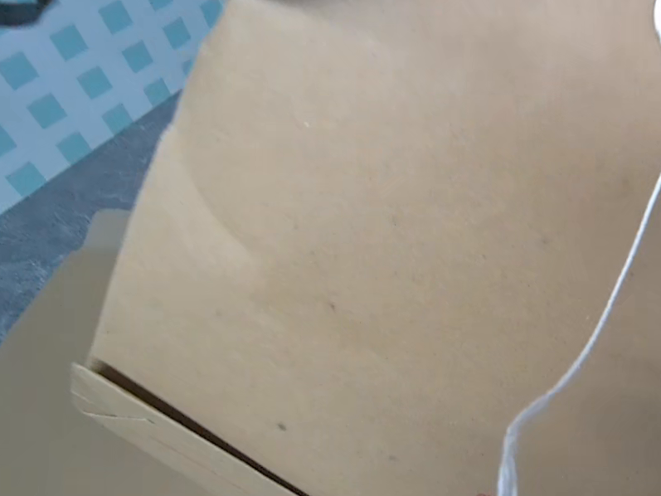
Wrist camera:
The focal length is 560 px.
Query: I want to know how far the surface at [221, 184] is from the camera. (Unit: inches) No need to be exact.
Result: 7in, roughly.
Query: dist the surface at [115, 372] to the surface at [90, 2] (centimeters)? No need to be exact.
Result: Approximately 62cm.
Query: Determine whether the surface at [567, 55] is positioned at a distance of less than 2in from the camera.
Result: No.
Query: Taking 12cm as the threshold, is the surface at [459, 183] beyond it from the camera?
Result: Yes.
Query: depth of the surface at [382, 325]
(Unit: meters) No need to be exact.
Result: I'd say 0.19m.
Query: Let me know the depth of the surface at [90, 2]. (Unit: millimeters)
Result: That's 759mm.
